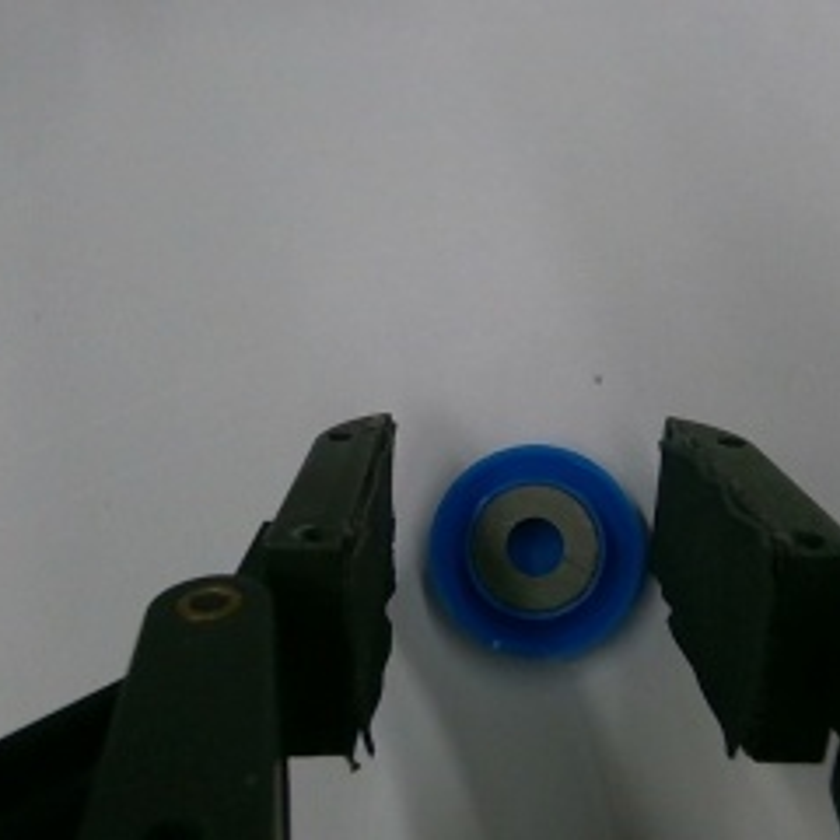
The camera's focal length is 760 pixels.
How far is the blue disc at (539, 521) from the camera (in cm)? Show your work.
Actual size ≈ 2.9 cm
Endpoints: (527, 656), (547, 447)
Apparent size = √((547 − 527)² + (656 − 447)²) = 210 px
Depth = focal length × actual size / apparent size = 760 × 2.9 / 210 = 10.5 cm
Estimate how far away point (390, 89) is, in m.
0.144
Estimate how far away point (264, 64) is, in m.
0.148
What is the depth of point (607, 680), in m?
0.108
